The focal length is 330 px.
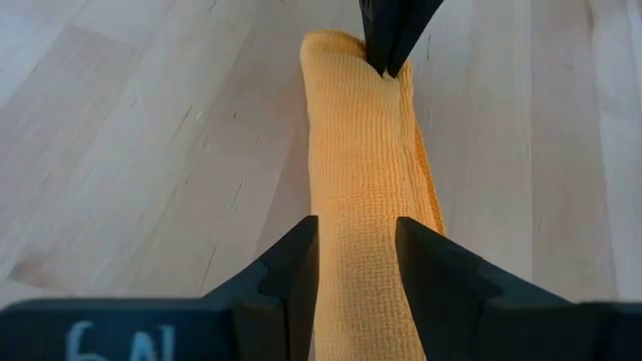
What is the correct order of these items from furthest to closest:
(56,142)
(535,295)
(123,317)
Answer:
(56,142) → (535,295) → (123,317)

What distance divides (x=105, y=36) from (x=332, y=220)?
0.168m

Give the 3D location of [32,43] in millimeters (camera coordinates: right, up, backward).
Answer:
(-156, 73, -175)

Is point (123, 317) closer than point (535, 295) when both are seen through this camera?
Yes

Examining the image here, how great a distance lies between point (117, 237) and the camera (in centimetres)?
14.7

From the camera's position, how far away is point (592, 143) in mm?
211

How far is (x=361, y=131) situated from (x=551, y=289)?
13.1 cm

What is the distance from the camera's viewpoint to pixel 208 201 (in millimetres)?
160

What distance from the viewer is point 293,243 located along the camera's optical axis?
0.276 ft

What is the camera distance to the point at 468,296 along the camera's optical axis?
0.195 feet

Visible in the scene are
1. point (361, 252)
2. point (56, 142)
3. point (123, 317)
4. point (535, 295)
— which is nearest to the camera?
point (123, 317)

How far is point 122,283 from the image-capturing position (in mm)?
141

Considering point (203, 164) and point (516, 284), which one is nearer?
point (516, 284)

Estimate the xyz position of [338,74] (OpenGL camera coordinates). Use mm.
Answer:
(10, 55, -171)

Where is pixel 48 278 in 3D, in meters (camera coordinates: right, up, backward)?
(-0.115, -0.042, -0.137)

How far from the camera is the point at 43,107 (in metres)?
0.164

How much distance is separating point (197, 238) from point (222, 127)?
6.0cm

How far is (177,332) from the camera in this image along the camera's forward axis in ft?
0.124

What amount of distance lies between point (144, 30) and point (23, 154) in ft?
0.303

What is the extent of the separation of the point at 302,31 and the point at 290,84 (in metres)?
0.043

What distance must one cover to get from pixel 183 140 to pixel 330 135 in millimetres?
77

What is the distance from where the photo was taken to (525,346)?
0.148ft

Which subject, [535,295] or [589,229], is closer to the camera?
[535,295]
